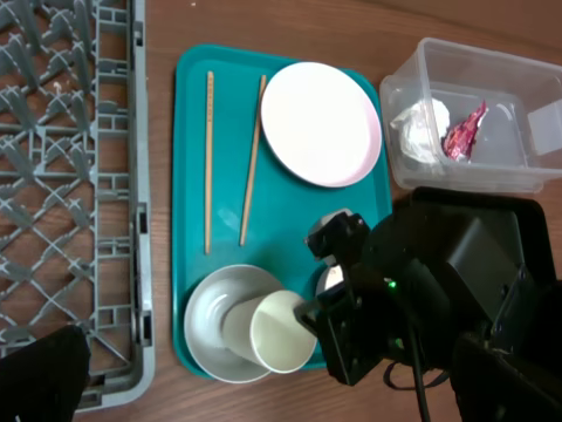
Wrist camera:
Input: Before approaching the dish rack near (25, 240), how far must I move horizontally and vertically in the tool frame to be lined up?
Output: 249 mm left, 122 mm down
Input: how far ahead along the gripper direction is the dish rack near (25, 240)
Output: 259 mm
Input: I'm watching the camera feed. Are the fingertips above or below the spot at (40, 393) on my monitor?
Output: above
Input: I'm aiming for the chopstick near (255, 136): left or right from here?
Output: left
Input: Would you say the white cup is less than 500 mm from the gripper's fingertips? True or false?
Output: true
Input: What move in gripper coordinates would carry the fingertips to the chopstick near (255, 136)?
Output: 21 mm left, 60 mm down, 426 mm forward
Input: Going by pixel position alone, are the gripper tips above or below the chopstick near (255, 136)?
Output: below
